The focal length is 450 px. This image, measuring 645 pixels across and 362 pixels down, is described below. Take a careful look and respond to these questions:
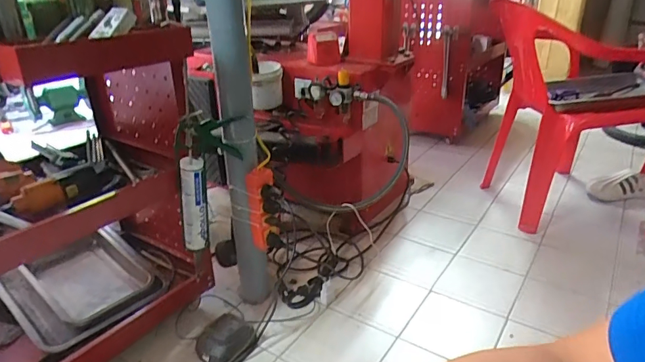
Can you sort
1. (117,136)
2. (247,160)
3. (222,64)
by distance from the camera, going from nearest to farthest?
(222,64) < (247,160) < (117,136)

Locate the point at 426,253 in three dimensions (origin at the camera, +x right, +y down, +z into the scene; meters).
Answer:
(0.310, 0.216, 1.348)

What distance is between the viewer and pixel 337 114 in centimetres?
125.9

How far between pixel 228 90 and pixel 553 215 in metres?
1.109

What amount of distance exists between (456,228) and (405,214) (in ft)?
0.557

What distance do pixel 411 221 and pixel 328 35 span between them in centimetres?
64.6

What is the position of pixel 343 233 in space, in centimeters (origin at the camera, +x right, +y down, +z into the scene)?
(6.7, 16.4, 142.5)

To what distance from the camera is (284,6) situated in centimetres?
136.8

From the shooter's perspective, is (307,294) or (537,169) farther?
(537,169)

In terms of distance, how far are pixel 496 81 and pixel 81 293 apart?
200.9 cm

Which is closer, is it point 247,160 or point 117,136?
point 247,160

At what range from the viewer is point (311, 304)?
1.140 meters

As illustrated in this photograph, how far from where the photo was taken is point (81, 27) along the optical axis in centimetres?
66.7

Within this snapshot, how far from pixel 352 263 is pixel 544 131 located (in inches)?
25.54

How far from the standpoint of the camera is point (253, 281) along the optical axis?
1197mm

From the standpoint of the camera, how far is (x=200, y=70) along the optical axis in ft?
4.643

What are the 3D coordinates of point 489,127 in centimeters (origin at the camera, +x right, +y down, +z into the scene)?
(81.6, -26.2, 222.1)

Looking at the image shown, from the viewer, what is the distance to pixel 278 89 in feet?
4.298

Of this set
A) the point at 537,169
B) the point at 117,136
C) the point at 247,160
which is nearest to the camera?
the point at 247,160

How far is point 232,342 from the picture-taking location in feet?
3.155

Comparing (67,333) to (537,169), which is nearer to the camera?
(67,333)

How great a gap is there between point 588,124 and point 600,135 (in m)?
0.606

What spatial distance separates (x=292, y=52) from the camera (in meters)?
1.538
